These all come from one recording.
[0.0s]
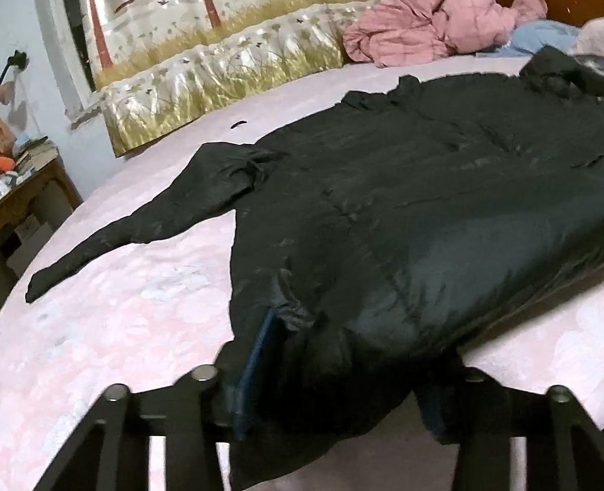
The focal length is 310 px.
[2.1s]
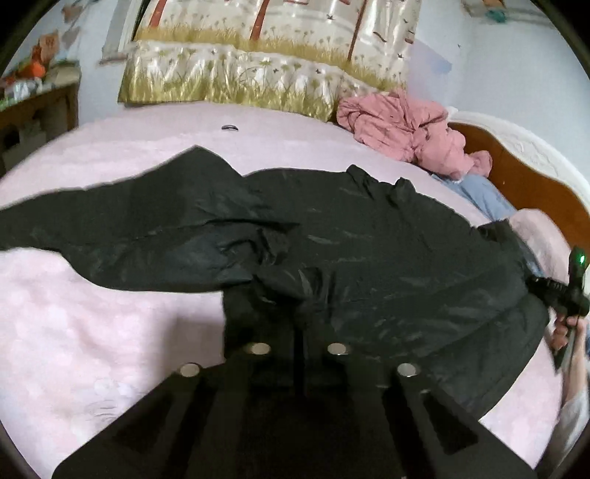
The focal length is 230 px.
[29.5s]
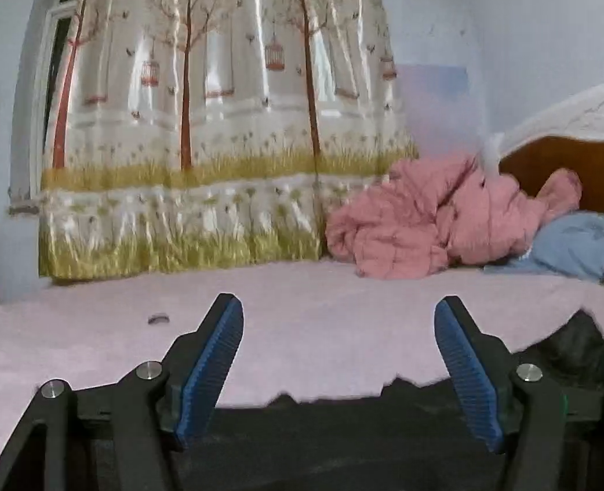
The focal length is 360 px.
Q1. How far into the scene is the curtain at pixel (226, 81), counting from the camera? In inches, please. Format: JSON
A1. {"result_in": 48.4}

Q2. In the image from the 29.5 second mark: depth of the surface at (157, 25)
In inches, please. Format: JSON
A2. {"result_in": 46.8}

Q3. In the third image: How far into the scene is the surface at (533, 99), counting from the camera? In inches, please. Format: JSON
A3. {"result_in": 45.3}

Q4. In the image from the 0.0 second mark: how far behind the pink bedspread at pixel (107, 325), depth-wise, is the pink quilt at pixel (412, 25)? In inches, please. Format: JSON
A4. {"result_in": 26.9}

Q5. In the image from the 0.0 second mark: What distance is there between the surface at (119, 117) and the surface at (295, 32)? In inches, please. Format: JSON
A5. {"result_in": 33.6}

